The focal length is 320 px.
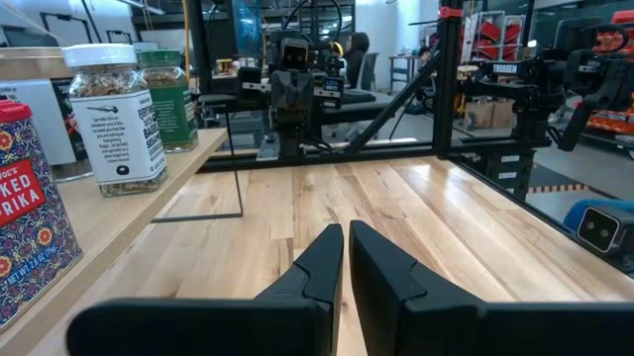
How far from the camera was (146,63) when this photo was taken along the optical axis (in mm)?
342

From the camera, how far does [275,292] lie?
6.2 centimetres

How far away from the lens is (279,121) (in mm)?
743

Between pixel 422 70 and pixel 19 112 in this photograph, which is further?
pixel 422 70

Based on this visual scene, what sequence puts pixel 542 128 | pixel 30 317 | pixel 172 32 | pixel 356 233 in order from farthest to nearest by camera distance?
pixel 172 32 > pixel 542 128 > pixel 30 317 > pixel 356 233

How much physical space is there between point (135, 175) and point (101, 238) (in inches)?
2.64

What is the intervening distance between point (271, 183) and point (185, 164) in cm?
38.7

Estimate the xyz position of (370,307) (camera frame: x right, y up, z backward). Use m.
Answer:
(0.013, -0.033, -0.083)

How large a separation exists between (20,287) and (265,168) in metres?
0.69

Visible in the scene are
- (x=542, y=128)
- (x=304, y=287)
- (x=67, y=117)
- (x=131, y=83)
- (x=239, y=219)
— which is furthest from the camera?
(x=542, y=128)

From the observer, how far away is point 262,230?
51.7cm

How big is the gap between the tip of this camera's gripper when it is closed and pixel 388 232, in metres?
0.40

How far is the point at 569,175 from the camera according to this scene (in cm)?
277.0

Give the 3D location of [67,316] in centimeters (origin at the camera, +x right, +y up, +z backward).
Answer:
(-25.0, -13.5, -31.5)

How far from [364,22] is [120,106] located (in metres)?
5.18

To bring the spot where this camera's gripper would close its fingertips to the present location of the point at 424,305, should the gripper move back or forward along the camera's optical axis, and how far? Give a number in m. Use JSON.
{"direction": "back", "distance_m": 0.054}

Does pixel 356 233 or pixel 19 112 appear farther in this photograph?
pixel 19 112

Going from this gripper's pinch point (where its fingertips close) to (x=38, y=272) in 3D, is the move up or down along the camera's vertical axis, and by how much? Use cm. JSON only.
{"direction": "down", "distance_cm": 2.3}

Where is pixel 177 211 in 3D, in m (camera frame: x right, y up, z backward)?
(-0.269, -0.057, -0.607)

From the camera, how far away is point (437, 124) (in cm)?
80.3

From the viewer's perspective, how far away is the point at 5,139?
0.13m

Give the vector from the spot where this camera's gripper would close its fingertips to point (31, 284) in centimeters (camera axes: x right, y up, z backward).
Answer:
(-13.9, -2.7, -3.2)

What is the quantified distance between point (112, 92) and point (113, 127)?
25mm

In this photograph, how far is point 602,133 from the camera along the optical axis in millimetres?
3514

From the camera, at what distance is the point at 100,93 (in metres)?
0.22

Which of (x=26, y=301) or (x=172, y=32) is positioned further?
(x=172, y=32)
